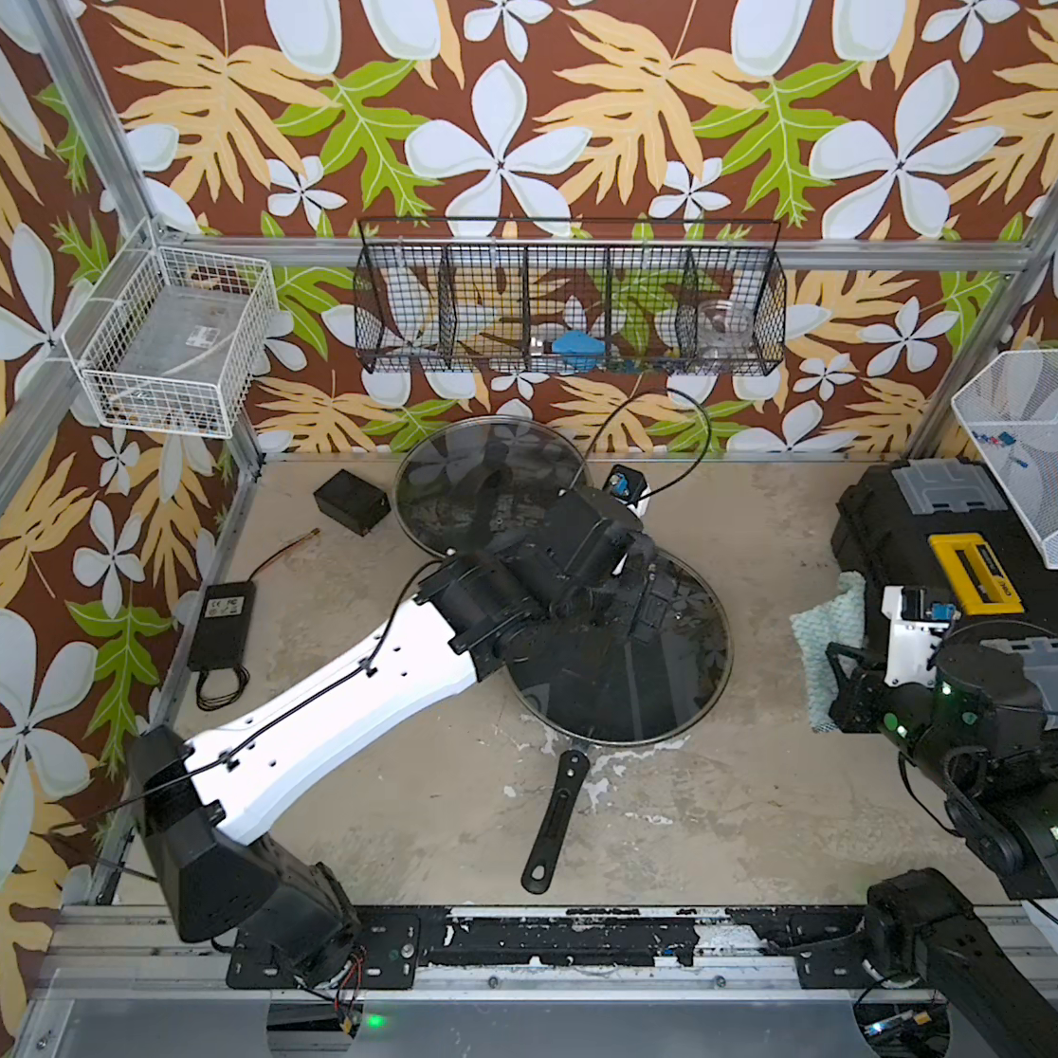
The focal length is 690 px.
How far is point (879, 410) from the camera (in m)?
1.20
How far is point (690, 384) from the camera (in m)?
1.16
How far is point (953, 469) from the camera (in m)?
0.98
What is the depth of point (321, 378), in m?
1.14
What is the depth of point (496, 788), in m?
0.87
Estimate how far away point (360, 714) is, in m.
0.44
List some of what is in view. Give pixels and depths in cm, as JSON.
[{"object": "glass lid with steel rim", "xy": [586, 675], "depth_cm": 77.7}, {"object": "small black battery box", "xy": [349, 500], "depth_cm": 113.1}, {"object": "blue object in basket", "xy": [576, 347], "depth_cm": 95.9}, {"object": "black power adapter brick", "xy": [220, 638], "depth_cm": 98.5}, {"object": "red black adapter cable", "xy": [206, 705], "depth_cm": 92.7}, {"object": "glass lid on back pan", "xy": [474, 490], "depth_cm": 95.4}]
